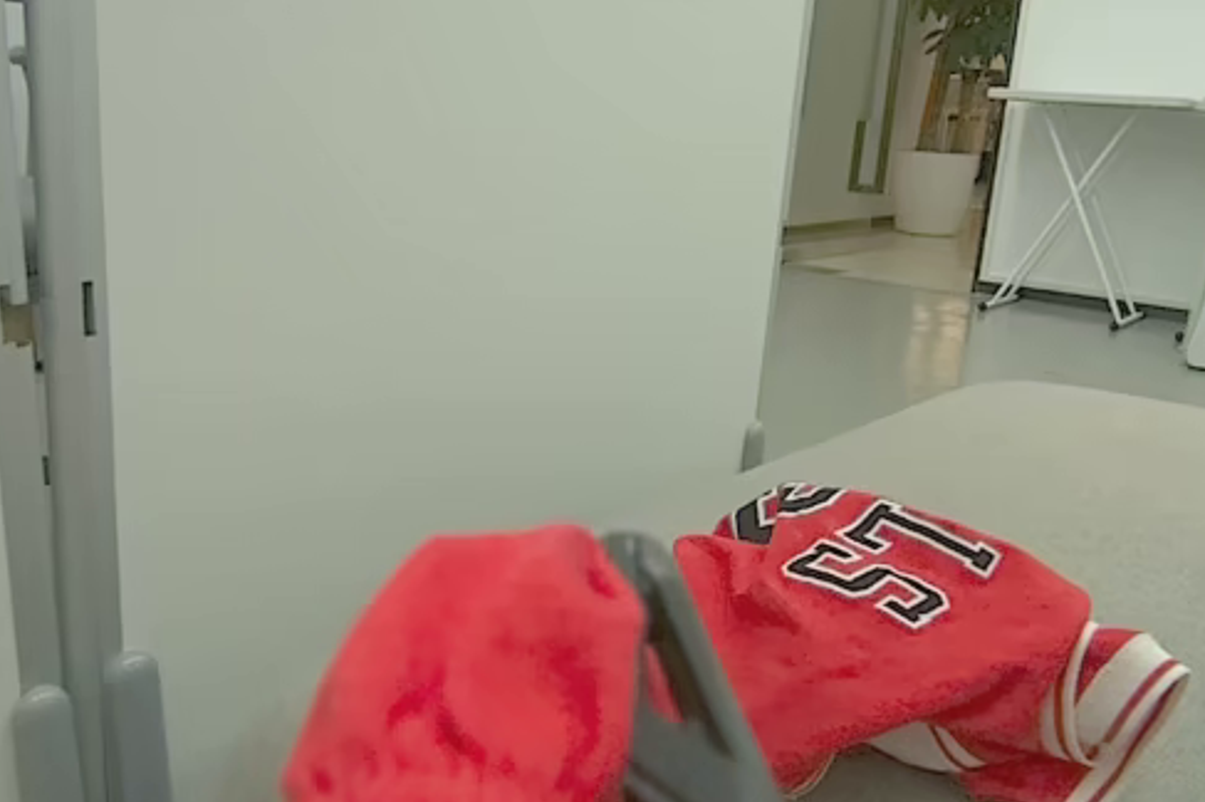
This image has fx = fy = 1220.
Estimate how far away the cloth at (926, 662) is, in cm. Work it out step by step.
Physical size ≈ 9.9 cm
Edges: (917, 765), (940, 518)
Apparent size = √((940 - 917)² + (765 - 518)²) = 248 px
Distance from the camera = focal length · physical size / apparent size = 1220 · 9.9 / 248 = 48.7 cm
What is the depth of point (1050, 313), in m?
3.550
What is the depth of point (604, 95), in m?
1.087
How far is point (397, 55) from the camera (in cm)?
87.1
